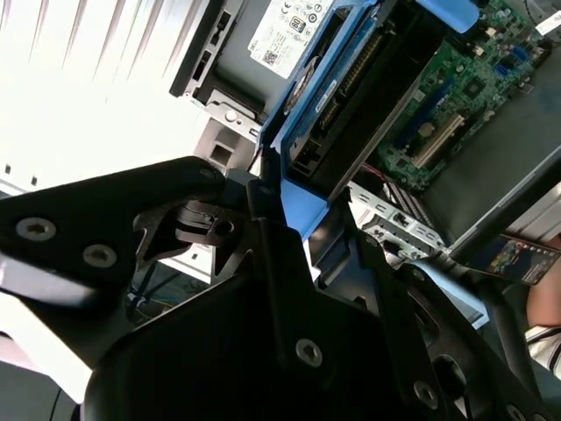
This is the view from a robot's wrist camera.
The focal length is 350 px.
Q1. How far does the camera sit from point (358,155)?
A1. about 5.5 in

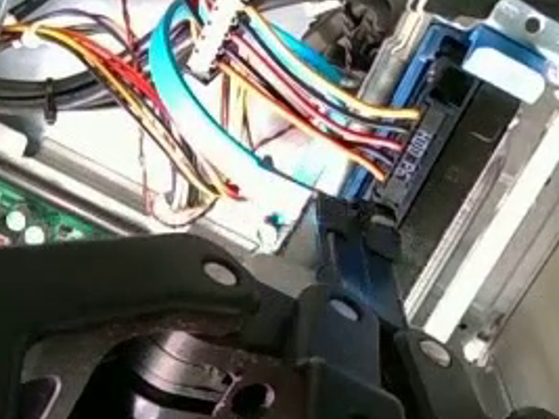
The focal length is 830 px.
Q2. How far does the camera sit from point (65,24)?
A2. about 13.2 in

